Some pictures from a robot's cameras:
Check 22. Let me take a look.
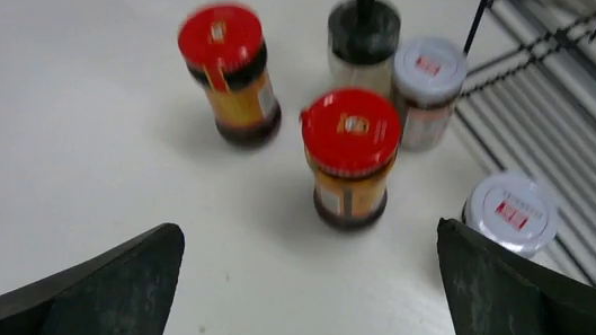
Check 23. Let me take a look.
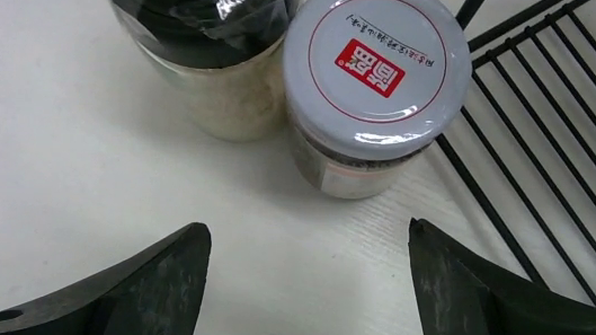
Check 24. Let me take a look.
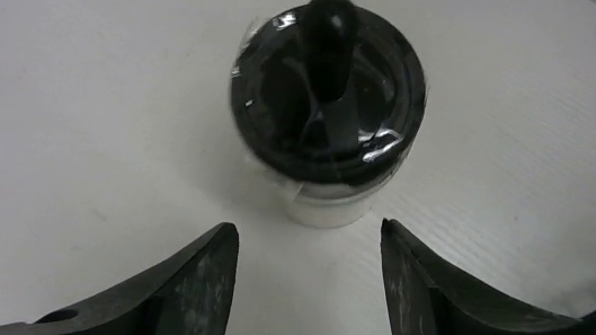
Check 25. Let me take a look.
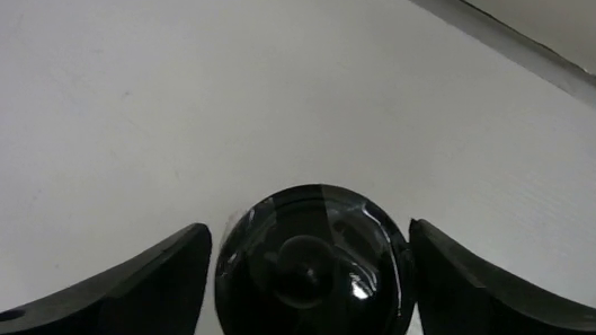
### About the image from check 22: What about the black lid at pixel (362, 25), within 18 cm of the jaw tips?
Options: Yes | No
No

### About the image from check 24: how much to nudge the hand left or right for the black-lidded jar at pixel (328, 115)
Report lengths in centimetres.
Right 0.6 cm.

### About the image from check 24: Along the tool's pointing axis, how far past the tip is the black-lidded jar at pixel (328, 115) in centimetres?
1.6 cm.

